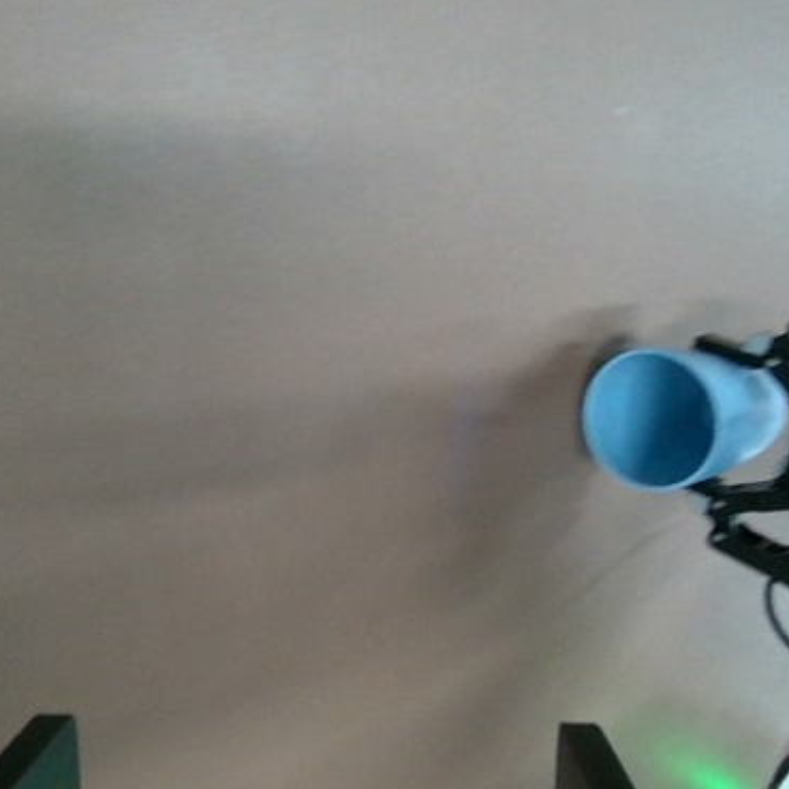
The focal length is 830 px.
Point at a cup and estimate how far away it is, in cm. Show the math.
Location: (676, 418)
Opposite edges: (686, 349), (686, 488)
Span in pixels = 488 - 349 = 139 px
Physical span ≈ 7.7 cm
Depth = focal length × physical span / span in pixels = 830 × 7.7 / 139 = 46.0 cm
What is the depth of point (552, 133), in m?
0.392
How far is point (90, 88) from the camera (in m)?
0.260
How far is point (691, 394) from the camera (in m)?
0.488
